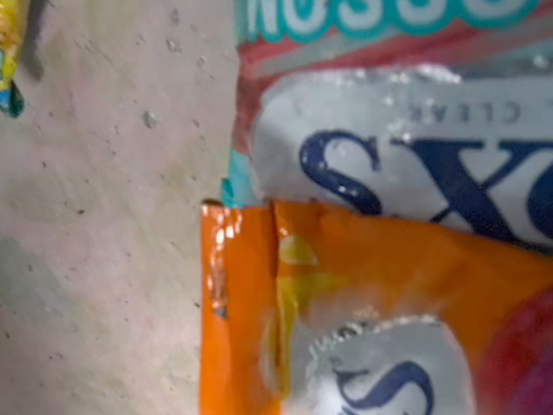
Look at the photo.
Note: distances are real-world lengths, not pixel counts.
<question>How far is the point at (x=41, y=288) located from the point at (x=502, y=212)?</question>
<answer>distance from the point at (x=41, y=288) to the point at (x=502, y=212) is roughly 0.162 m</answer>
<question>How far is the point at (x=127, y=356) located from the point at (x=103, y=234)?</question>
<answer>distance from the point at (x=127, y=356) to the point at (x=103, y=234) is roughly 0.040 m</answer>
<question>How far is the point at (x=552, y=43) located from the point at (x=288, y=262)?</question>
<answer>distance from the point at (x=552, y=43) to the point at (x=288, y=262) is roughly 0.053 m</answer>
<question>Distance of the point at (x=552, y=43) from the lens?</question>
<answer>The point at (x=552, y=43) lies at roughly 0.069 m from the camera.</answer>
